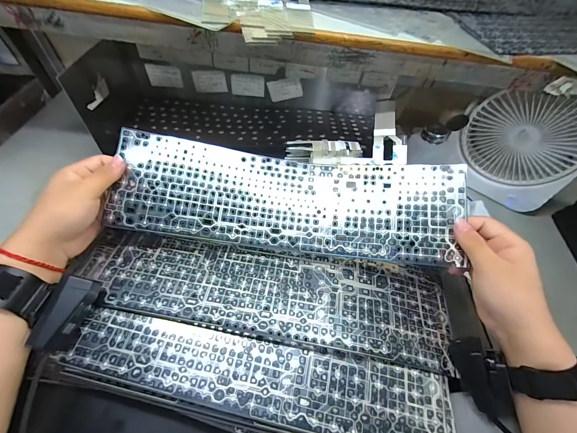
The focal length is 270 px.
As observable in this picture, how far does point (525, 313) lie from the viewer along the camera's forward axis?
25.9 cm

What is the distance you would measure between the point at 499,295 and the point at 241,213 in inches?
11.56

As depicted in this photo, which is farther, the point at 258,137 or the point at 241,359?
the point at 258,137

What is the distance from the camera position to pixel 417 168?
0.336 m

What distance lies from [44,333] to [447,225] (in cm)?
42.9

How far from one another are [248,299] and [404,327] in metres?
0.182

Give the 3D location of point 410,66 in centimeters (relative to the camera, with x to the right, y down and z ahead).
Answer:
(13.8, -16.8, 30.4)

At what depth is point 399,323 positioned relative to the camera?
312 mm

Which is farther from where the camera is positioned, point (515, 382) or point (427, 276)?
point (427, 276)

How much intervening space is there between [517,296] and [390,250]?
123 mm

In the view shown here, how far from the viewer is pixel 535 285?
26.1 cm

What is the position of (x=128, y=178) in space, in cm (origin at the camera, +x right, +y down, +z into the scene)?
(-19.5, -4.6, 33.1)

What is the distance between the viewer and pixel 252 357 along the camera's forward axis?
28.4 centimetres

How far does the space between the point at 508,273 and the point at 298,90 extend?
419 millimetres

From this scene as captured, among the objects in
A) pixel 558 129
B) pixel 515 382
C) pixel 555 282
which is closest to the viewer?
pixel 515 382

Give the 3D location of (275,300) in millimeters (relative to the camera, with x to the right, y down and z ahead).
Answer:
(-16, 97, 315)

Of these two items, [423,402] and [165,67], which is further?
[165,67]

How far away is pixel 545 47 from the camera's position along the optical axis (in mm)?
305

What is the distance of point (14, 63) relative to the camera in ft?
2.010

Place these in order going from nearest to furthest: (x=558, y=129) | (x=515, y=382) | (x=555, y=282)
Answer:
(x=515, y=382) < (x=558, y=129) < (x=555, y=282)

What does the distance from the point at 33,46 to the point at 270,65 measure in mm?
492

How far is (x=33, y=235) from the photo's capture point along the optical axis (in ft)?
0.901

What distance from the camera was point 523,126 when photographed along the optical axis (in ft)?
1.384
